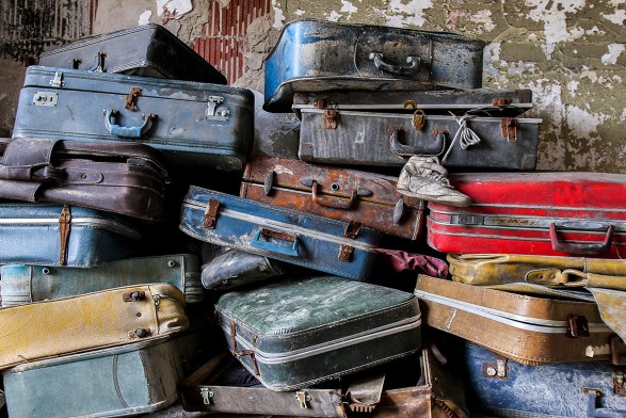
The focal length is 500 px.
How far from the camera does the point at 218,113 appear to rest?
1712mm

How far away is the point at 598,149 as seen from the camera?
2.25 metres

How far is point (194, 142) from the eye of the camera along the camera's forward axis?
5.57 ft

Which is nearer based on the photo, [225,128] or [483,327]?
[483,327]

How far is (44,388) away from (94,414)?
162 mm

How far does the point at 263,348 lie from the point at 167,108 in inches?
35.5

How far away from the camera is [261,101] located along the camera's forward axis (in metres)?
2.38

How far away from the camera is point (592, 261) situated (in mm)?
1346

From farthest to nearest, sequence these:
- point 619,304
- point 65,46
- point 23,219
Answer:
point 65,46
point 23,219
point 619,304

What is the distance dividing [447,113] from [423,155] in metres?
0.18

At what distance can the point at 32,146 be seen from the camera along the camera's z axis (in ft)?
5.10

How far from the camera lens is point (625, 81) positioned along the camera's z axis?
2.27m

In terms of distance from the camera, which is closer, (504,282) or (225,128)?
(504,282)

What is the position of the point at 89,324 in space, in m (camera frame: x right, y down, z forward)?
(-0.63, 0.33, 1.36)

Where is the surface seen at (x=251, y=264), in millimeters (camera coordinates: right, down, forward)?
(-199, 183, 1575)

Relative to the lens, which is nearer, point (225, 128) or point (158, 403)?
point (158, 403)

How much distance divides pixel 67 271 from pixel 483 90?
4.91ft

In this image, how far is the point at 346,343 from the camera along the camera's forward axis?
1.31 meters

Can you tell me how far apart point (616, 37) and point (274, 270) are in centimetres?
188

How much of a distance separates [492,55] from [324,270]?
1366mm

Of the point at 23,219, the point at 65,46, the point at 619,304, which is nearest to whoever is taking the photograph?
the point at 619,304

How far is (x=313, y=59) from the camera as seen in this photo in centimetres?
169

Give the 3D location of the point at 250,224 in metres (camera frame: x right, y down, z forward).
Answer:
(-0.21, 0.05, 1.61)
